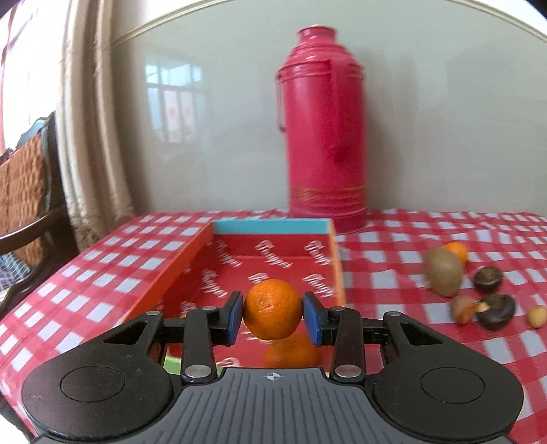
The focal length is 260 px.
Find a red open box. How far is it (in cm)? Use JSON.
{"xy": [191, 265], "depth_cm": 29.4}
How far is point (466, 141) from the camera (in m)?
0.424
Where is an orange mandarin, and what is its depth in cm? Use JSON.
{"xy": [272, 308], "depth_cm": 12.6}
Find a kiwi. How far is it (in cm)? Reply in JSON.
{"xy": [443, 276], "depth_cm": 23.1}
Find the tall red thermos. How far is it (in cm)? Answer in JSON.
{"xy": [325, 137], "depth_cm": 36.0}
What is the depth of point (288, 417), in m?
0.045
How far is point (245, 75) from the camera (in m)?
0.483
